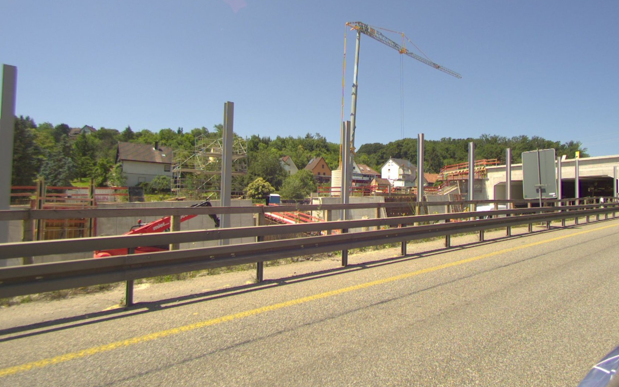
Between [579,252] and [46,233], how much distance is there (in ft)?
97.0

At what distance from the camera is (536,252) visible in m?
8.84

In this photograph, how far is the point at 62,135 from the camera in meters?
49.8

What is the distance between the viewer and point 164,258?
1852 cm

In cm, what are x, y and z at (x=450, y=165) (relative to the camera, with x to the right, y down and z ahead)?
(2547, -491, 6508)

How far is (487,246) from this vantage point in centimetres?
969

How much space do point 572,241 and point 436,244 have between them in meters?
4.13

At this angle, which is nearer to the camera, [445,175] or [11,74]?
[11,74]

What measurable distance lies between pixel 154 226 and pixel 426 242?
13.8 metres

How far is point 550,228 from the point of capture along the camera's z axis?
14317 millimetres

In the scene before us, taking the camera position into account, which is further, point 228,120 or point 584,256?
point 228,120

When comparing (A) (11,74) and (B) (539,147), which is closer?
(A) (11,74)

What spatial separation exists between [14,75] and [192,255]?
12.6m

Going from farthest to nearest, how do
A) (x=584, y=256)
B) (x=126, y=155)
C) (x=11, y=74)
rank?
(x=126, y=155) > (x=584, y=256) > (x=11, y=74)

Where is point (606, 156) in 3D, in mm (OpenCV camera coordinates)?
(38930, -4691, 47119)

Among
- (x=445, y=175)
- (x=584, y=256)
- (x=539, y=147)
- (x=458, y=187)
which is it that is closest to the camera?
(x=584, y=256)

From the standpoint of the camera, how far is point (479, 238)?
11.2m

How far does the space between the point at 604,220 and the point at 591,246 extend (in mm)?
12536

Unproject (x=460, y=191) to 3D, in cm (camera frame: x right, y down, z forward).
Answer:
(2521, -42, 6014)

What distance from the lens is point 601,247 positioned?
31.2 ft

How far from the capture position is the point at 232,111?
1086 cm

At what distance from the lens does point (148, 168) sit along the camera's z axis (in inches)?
3106

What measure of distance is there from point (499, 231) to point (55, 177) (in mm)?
55338
